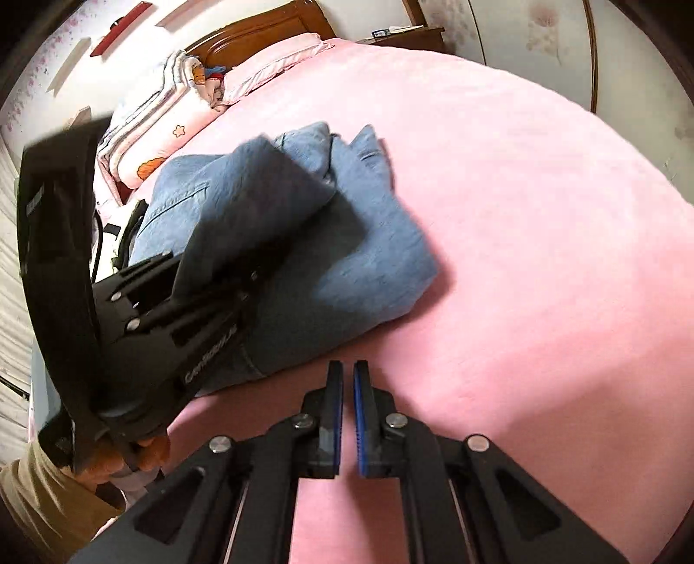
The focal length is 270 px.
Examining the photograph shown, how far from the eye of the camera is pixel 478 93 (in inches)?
9.79

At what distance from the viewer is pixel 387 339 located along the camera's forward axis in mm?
138

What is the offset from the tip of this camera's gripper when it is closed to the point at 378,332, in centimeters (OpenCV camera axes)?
(1.5, -1.7, 1.2)

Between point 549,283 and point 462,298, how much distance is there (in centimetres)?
5.3

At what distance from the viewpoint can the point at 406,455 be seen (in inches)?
2.54

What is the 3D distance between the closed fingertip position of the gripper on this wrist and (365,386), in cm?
2.9

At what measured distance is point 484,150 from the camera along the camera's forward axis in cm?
18.2

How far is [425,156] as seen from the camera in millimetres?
205

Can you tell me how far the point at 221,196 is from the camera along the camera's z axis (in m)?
0.098

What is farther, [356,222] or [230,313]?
[356,222]

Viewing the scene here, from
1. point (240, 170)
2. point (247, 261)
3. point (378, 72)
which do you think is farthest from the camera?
point (378, 72)

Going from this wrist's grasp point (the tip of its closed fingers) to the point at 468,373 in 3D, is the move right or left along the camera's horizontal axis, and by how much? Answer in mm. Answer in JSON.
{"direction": "right", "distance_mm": 56}

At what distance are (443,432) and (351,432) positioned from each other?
0.147ft

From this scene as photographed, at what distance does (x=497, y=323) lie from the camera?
0.119 metres

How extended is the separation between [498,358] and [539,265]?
0.196 ft

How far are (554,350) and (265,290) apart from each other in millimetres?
157

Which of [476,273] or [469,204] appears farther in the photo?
[469,204]

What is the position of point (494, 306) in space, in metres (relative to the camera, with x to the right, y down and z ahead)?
(0.076, 0.006, 0.123)

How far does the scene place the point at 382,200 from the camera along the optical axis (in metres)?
0.149

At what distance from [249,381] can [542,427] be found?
0.558 feet

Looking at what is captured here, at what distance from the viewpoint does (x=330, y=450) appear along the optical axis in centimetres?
6.9

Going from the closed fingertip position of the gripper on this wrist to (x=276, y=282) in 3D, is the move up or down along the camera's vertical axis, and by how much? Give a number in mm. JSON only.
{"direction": "up", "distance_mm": 44}

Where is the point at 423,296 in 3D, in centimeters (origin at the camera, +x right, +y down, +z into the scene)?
(4.1, 0.0, 14.2)

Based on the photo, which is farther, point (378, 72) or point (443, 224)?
point (378, 72)

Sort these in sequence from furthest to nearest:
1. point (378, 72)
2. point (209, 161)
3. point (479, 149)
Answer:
1. point (378, 72)
2. point (209, 161)
3. point (479, 149)

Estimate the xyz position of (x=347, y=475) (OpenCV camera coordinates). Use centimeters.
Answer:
(0.0, 8.9, 11.0)

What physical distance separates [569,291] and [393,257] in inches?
4.01
